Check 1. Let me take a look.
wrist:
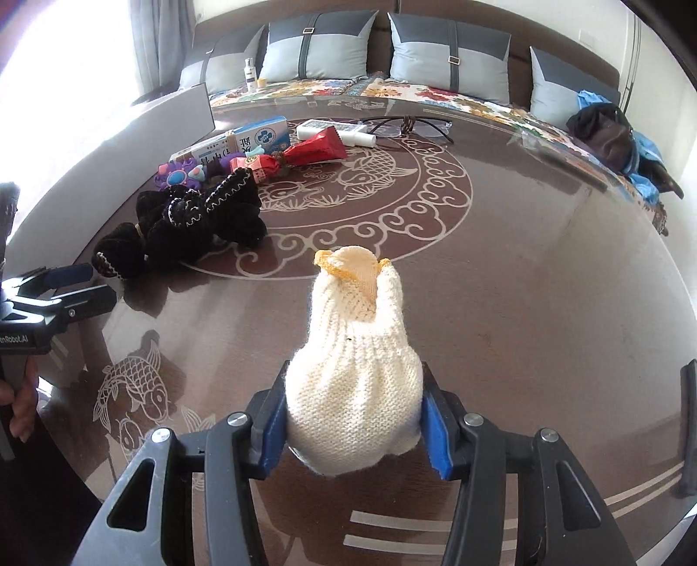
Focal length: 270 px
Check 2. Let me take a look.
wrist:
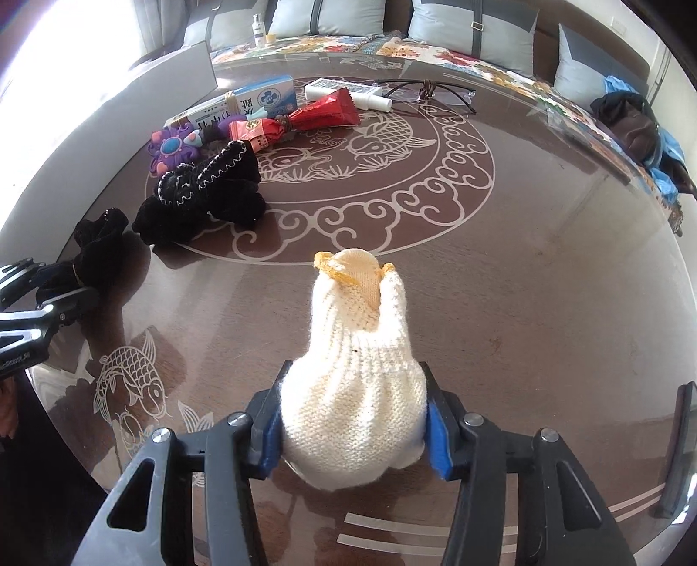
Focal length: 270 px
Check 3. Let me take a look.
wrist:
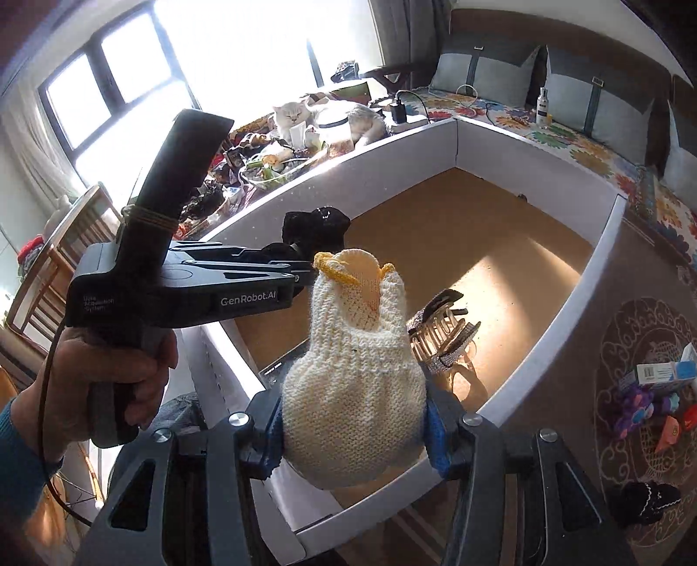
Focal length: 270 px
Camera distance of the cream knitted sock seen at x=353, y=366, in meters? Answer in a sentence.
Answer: The image puts the cream knitted sock seen at x=353, y=366 at a depth of 0.092 metres.
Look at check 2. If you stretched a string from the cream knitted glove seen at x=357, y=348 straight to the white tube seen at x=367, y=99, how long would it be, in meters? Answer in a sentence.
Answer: The cream knitted glove seen at x=357, y=348 and the white tube seen at x=367, y=99 are 0.261 metres apart.
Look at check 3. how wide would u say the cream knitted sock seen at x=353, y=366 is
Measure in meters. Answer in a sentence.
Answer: Edge to edge, the cream knitted sock seen at x=353, y=366 spans 0.050 metres.
